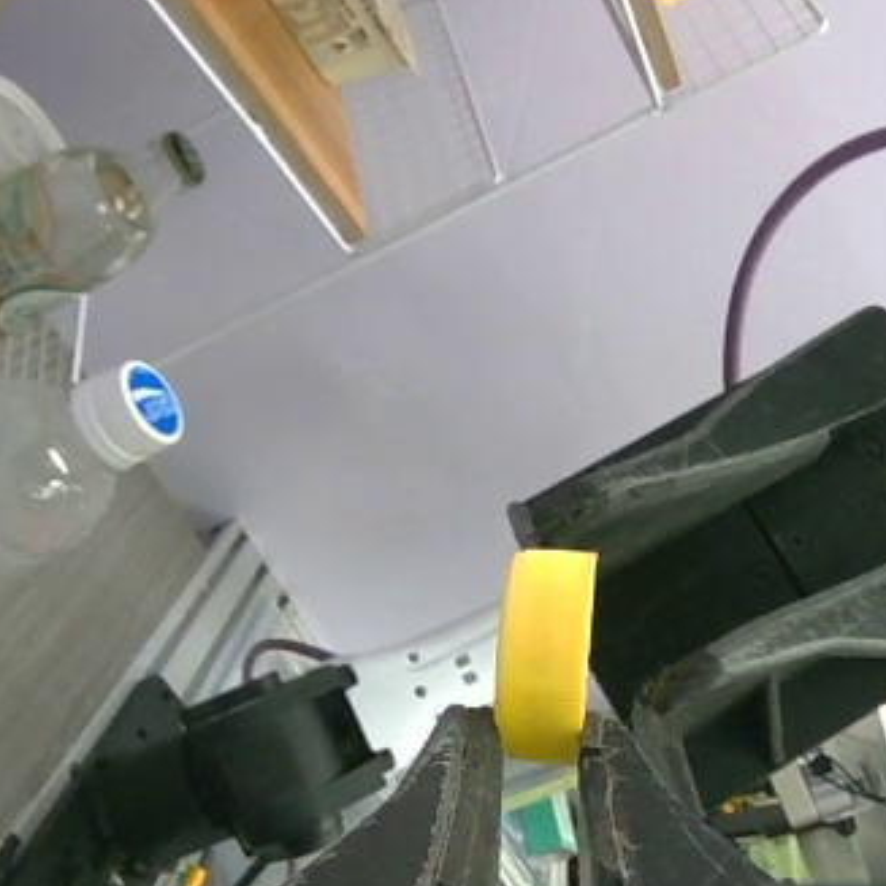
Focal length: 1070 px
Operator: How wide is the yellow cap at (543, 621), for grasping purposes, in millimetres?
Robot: 11 mm.
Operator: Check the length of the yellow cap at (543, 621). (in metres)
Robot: 0.027 m.
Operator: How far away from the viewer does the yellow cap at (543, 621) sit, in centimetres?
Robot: 13.7 cm.
